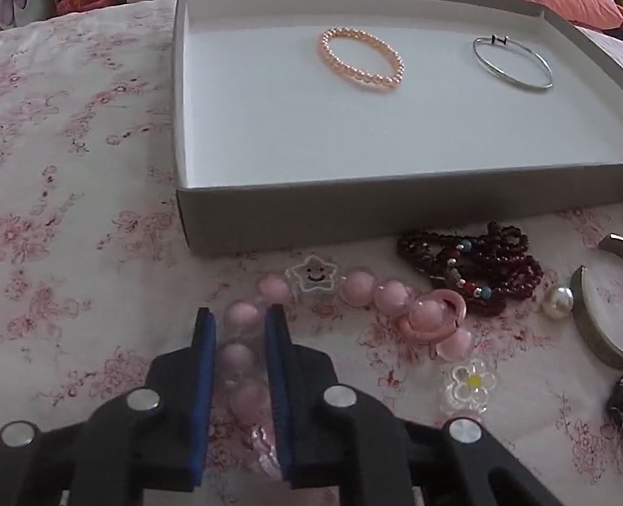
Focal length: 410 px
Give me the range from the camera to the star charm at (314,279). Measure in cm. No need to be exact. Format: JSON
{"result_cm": 14}

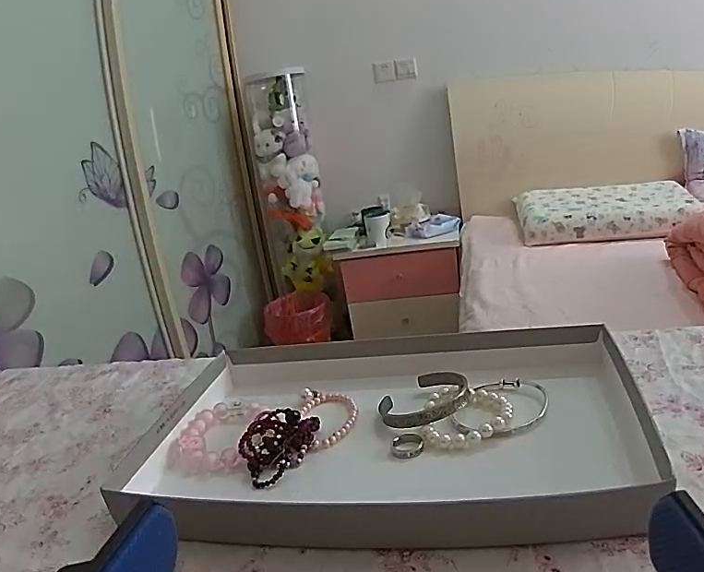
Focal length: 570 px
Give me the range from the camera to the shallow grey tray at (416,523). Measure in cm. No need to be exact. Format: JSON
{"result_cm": 27}

